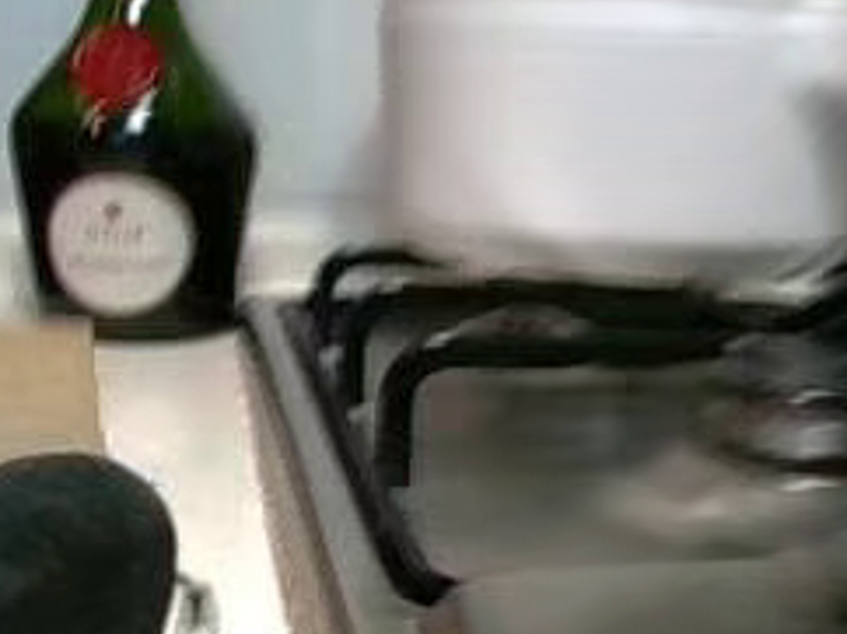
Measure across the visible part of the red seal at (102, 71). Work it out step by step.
Physical size ≈ 3.4 cm
Edges: (71, 71), (159, 71)
Apparent size = 159 − 71 = 88 px
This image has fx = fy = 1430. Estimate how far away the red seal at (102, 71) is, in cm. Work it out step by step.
Distance from the camera = focal length × physical size ÷ apparent size = 1430 × 3.4 ÷ 88 = 55.2 cm
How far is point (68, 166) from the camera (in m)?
0.559
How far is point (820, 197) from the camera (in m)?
0.489
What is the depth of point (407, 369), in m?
0.361
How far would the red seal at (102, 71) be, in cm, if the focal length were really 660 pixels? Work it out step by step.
Distance from the camera = focal length × physical size ÷ apparent size = 660 × 3.4 ÷ 88 = 25.5 cm
